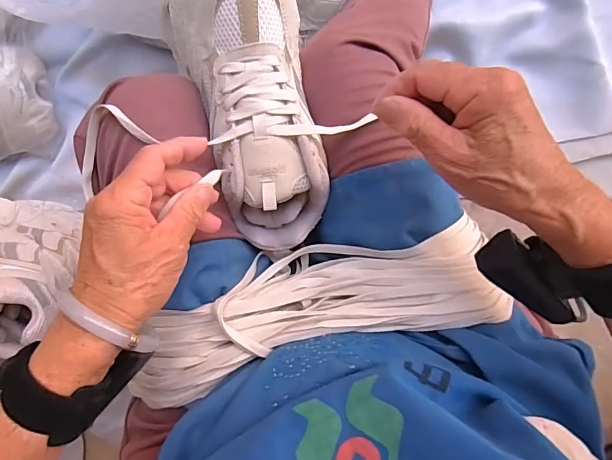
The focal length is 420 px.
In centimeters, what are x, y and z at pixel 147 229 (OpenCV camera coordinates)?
(-9.7, -0.1, 24.7)

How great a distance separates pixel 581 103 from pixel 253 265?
64.6 centimetres

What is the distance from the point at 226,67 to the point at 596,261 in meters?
0.266

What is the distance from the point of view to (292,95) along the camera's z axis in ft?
1.045

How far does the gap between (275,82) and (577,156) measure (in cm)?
62.0

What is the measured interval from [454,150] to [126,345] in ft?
0.701

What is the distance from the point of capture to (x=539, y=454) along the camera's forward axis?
23.3 centimetres

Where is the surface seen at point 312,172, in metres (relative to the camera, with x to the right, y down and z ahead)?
(0.003, -0.046, 0.325)

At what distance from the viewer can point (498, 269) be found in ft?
0.964

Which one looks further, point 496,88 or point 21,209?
point 21,209

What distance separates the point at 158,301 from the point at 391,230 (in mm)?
193

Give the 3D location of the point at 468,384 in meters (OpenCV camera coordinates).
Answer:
(0.105, 0.100, 0.299)

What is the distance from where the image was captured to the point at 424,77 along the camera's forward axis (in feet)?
0.796

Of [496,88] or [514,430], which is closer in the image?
[496,88]

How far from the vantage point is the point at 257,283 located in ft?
1.150

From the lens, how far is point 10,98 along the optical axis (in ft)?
1.889

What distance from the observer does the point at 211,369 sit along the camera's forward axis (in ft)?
1.097

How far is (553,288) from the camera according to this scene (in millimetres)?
286

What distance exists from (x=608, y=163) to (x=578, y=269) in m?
0.613

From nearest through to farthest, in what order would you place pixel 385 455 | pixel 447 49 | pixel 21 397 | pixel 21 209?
pixel 21 397 < pixel 385 455 < pixel 21 209 < pixel 447 49

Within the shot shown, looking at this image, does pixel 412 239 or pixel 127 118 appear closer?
pixel 127 118

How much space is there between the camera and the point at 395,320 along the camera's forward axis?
338 mm

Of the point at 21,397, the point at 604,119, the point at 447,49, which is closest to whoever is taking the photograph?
the point at 21,397
